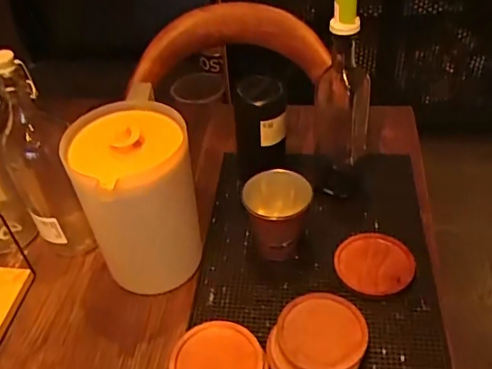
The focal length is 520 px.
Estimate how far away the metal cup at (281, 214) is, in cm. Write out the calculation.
Edge pixels: (277, 168), (277, 261)
True span ≈ 12.4 cm
Span in pixels = 261 − 168 = 93 px
Depth = focal length × true span ÷ span in pixels = 520 × 12.4 ÷ 93 = 69.3 cm
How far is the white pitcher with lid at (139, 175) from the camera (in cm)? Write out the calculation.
Edge pixels: (106, 104), (185, 282)
True span ≈ 24.0 cm
Span in pixels = √((185 − 106)² + (282 − 104)²) = 195 px
Depth = focal length × true span ÷ span in pixels = 520 × 24.0 ÷ 195 = 64.0 cm
